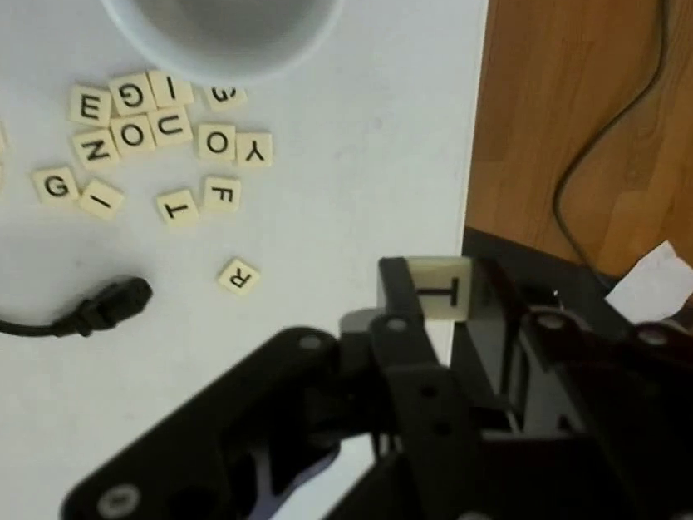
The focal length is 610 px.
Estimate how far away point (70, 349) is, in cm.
37.1
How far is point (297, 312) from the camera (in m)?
0.379
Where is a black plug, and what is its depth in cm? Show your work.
Location: (116, 304)
Edge pixels: (56, 335), (150, 285)
Size in the image = √((150 − 56)² + (335 − 285)²) = 106 px
Actual size ≈ 5.9 cm
Depth = focal length × actual size ÷ size in the image = 610 × 5.9 ÷ 106 = 34.0 cm
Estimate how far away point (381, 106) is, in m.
0.319
